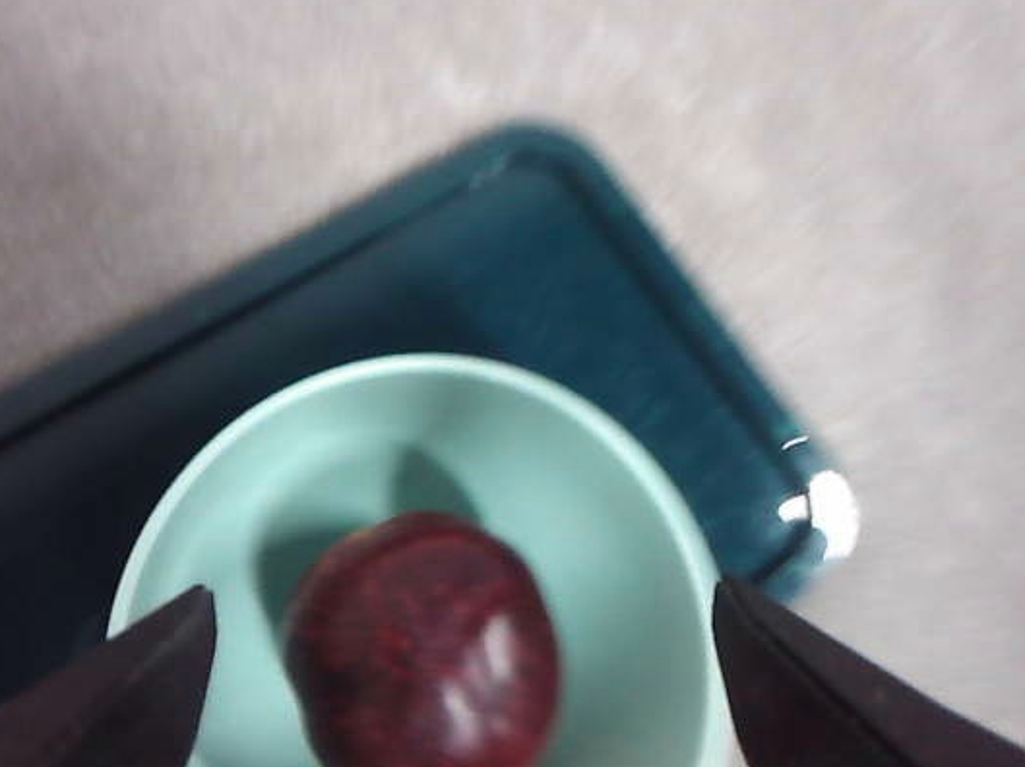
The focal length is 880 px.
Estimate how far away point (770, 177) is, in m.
0.299
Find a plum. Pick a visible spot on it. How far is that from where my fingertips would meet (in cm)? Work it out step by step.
Where the fingertips would meet: at (474, 605), depth ≈ 12.3 cm
Plum: at (465, 705), depth ≈ 16.6 cm
Ahead = object depth - fingertip depth = 16.6 - 12.3 = 4.3 cm
Right of the fingertips ≈ -0.1 cm
Down from the fingertips ≈ 2.9 cm
Straight-line distance = sqrt(ahead^2 + right^2 + down^2) = sqrt(4.3^2 + (-0.1)^2 + 2.9^2) = 5.2 cm
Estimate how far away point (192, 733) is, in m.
0.114
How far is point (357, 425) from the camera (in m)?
0.212
